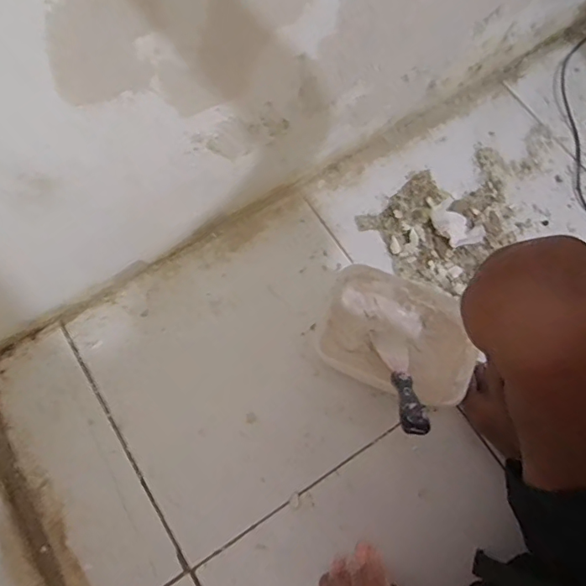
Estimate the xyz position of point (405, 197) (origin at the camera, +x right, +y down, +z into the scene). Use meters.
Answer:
(0.171, -0.145, 0.748)

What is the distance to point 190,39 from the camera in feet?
1.415

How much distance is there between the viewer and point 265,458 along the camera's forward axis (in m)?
0.648

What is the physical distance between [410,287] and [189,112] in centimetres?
34.5

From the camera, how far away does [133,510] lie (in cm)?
63.1

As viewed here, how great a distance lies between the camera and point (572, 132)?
0.796 metres

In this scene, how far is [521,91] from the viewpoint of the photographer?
81.9 centimetres

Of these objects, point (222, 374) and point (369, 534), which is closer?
point (369, 534)

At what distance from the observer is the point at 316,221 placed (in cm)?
74.9

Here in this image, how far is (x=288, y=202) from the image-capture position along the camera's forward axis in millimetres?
761

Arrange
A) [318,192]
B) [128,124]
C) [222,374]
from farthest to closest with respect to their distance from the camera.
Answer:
[318,192]
[222,374]
[128,124]

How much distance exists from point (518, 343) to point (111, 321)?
0.562m

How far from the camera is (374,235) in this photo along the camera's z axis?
29.15 inches

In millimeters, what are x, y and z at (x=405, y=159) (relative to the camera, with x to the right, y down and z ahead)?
(181, -214, 786)

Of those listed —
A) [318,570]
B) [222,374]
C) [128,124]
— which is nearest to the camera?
[128,124]

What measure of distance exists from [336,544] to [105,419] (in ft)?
1.124

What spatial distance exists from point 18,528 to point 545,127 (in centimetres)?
96.0

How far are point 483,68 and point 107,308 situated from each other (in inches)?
27.47

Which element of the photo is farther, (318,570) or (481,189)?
(481,189)

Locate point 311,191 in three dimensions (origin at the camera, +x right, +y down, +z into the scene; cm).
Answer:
(3.0, -15.8, 76.8)

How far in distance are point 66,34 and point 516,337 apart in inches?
15.28

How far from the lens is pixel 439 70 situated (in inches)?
28.24

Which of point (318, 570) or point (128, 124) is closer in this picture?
point (128, 124)
